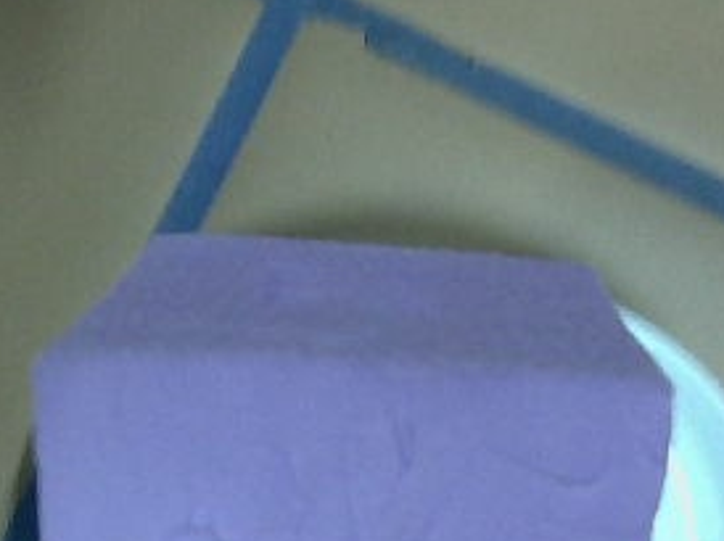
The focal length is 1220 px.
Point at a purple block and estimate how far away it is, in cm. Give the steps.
Location: (352, 476)
Edges: (43, 533), (648, 533)
Size in the image = 648 - 43 = 605 px
Real size ≈ 5.8 cm
Distance = focal length · real size / size in the image = 1220 · 5.8 / 605 = 11.7 cm
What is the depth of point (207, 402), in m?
0.12
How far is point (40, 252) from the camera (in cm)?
27.9
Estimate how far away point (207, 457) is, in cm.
11.7
